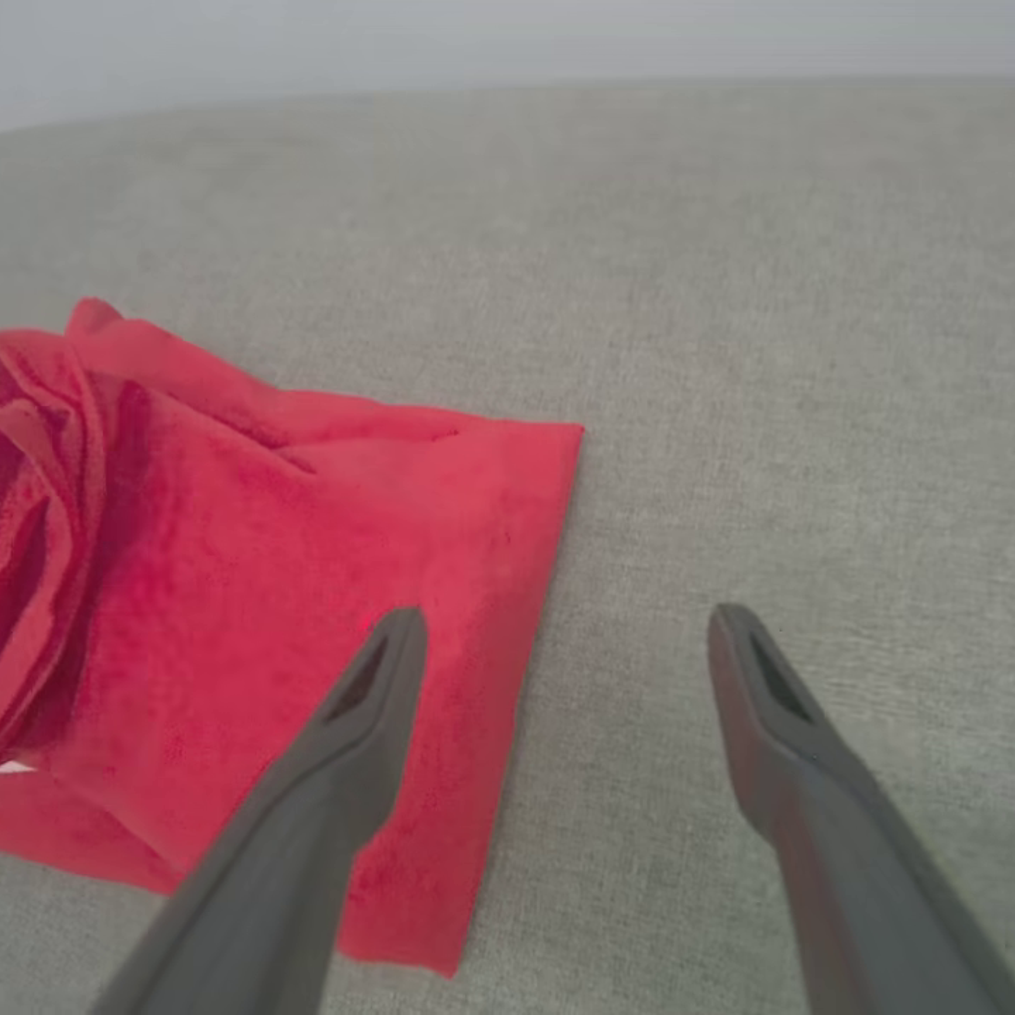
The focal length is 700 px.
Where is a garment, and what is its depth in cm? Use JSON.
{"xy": [175, 519], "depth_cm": 19.8}
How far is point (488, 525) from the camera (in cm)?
19.7
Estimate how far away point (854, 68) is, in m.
0.48
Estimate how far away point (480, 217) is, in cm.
31.1
